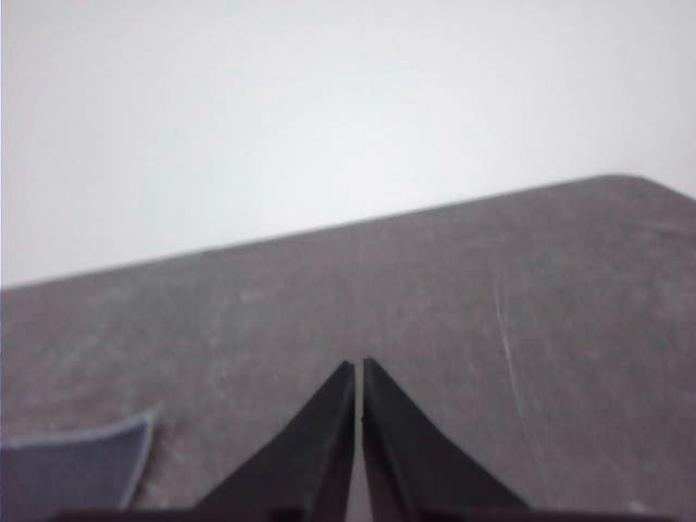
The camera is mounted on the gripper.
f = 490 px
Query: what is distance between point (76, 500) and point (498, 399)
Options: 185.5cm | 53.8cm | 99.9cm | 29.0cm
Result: 29.0cm
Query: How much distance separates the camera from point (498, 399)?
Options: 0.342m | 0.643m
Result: 0.342m
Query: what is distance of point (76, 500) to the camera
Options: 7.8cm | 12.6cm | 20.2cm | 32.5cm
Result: 32.5cm
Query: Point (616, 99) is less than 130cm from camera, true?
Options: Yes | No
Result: Yes
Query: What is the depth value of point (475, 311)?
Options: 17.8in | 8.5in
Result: 17.8in
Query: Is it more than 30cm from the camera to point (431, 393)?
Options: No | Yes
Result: Yes
